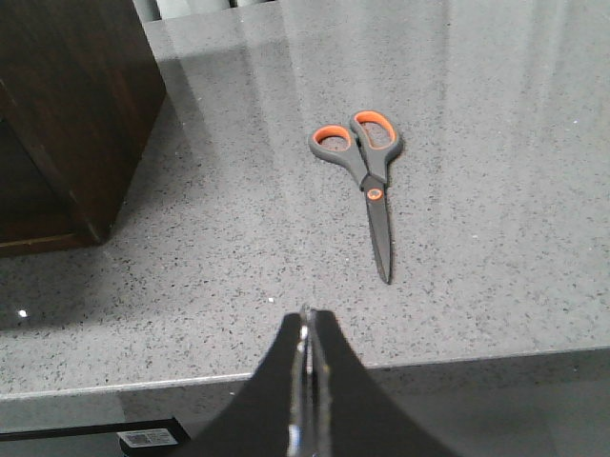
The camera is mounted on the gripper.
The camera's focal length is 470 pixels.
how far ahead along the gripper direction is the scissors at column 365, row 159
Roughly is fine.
About 29 cm along the axis.
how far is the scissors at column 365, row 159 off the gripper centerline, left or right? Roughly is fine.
Probably 5 cm to the right.
